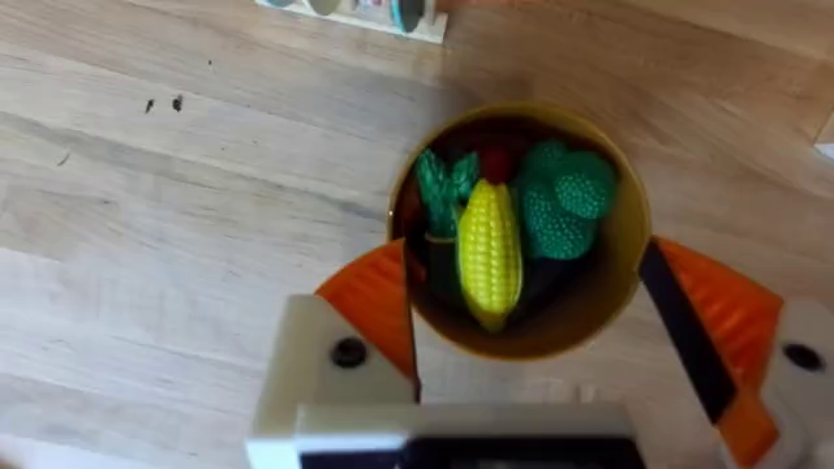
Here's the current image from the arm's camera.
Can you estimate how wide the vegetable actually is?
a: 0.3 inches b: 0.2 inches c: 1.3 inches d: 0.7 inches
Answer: c
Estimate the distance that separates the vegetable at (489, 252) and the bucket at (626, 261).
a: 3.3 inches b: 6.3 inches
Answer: a
